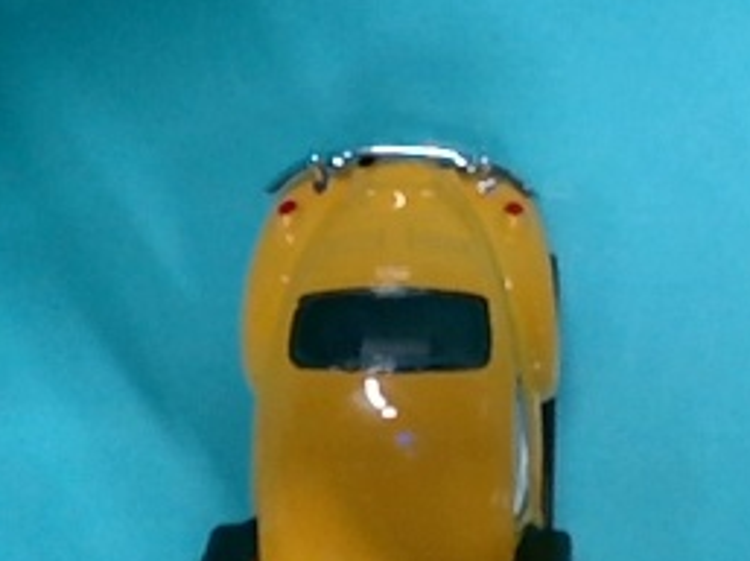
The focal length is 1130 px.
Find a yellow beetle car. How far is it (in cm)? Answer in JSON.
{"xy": [401, 340], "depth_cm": 14.1}
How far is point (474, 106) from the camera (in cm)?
17.3
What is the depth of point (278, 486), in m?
0.143
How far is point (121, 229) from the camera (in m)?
0.181
